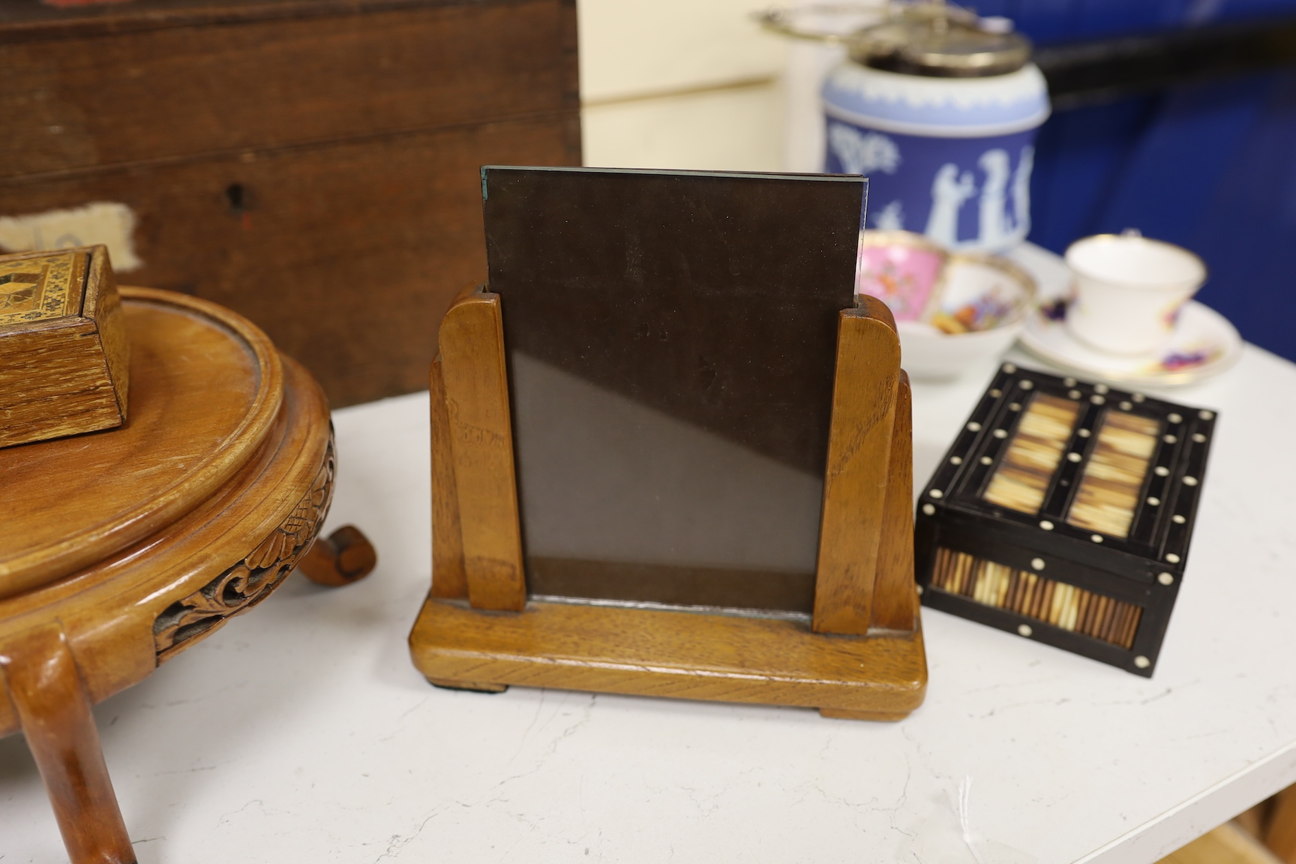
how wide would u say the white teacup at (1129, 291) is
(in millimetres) 91 millimetres.
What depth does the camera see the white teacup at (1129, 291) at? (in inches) 33.1 inches.
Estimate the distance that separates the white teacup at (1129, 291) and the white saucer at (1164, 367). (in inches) 2.4 inches.
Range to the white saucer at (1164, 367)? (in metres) 0.865 metres.
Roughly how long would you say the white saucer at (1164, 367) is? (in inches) 5.4 inches.
